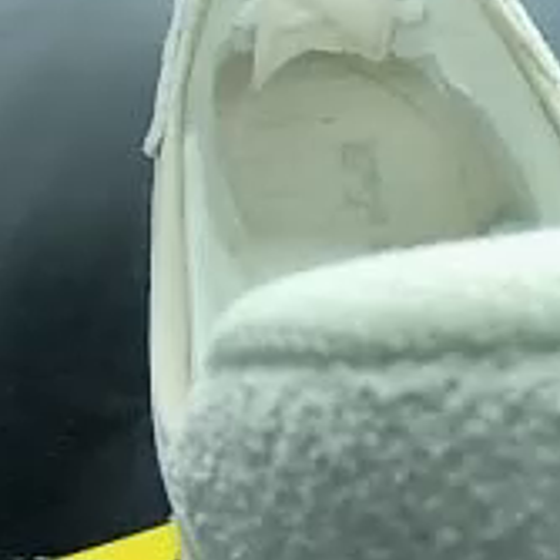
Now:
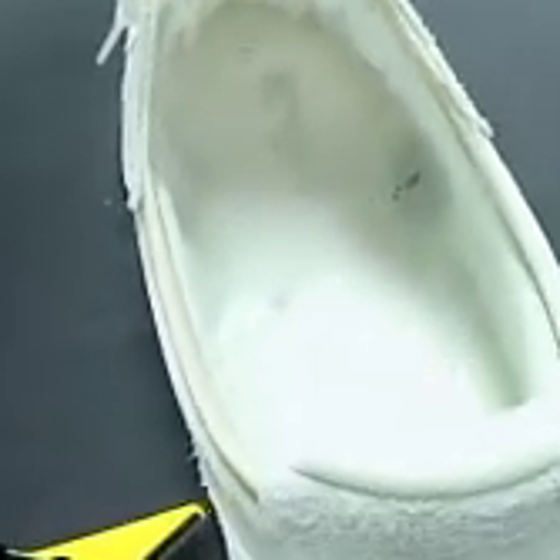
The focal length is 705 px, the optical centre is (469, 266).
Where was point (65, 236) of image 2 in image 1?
[101, 305]
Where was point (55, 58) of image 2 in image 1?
[109, 145]
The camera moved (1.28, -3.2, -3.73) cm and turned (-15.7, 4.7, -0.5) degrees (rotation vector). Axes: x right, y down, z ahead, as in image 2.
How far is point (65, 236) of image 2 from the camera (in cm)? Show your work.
In image 1: (101, 305)
Lens distortion: too large to triangulate
Depth by eye ≈ 22.7 cm
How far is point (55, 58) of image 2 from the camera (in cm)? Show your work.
In image 1: (109, 145)
Lens distortion: too large to triangulate
Depth by eye ≈ 28.8 cm
